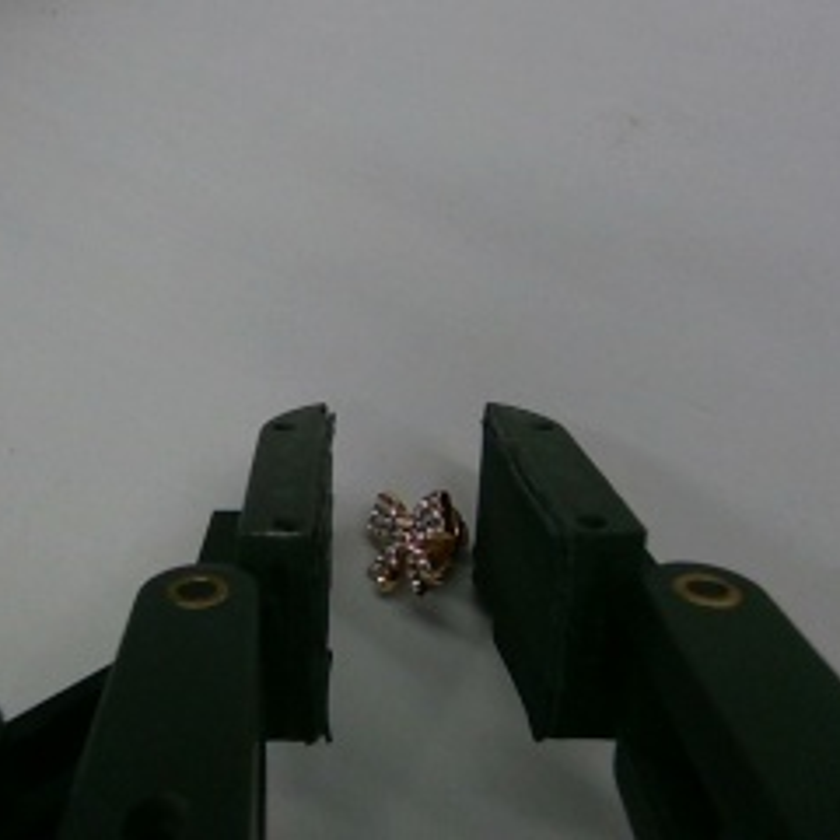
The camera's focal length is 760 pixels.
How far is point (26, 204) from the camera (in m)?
0.147
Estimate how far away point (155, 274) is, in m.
0.138
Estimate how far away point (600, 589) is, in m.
0.069
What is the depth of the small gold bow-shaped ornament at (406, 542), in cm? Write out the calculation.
Physical size ≈ 1.1 cm
Edges: (372, 542), (463, 542)
Size in the image = 463 - 372 = 91 px
Depth = focal length * physical size / size in the image = 760 * 1.1 / 91 = 9.2 cm
